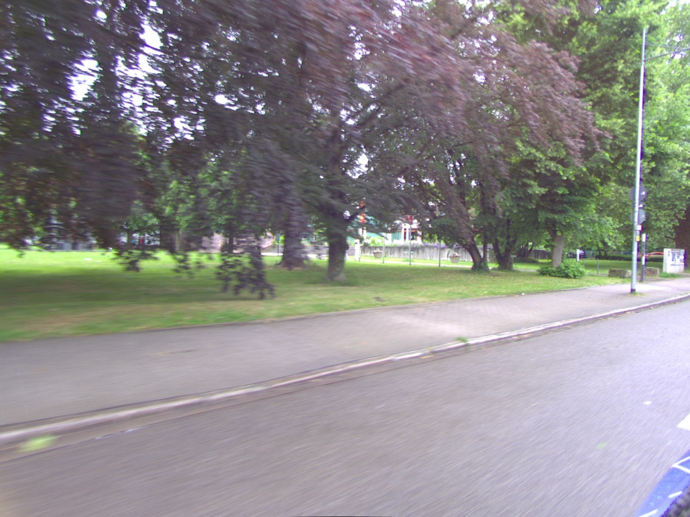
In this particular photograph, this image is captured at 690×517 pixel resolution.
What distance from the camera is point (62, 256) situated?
988 inches

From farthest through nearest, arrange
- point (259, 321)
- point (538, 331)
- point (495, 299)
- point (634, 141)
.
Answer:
point (634, 141)
point (495, 299)
point (538, 331)
point (259, 321)

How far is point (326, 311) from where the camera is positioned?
9.14 metres

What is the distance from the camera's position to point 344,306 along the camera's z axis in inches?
378

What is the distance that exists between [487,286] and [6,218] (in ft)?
55.8

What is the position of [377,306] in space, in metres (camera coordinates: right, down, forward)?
(0.77, 1.09, 10.09)

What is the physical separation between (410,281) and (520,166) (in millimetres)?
8604

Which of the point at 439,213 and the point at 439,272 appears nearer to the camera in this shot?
the point at 439,272

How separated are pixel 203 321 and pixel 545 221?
18.9 metres

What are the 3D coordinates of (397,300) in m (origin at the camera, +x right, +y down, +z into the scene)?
(1.34, 1.02, 10.90)

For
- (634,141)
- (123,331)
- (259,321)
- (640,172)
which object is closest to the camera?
(123,331)

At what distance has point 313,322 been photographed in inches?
322

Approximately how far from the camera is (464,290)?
13371 millimetres

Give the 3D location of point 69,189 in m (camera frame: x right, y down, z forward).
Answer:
(-3.61, -0.87, 5.57)

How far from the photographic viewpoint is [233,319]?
794 cm

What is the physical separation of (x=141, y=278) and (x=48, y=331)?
839 centimetres

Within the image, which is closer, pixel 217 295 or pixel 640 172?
pixel 217 295

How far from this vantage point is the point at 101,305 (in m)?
8.14

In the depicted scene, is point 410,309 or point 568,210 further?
point 568,210

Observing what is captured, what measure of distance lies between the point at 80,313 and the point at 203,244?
7.91 feet

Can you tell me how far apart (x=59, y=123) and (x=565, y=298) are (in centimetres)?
1379

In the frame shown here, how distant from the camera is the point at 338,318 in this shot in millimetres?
8700

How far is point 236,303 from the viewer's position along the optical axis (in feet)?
30.3
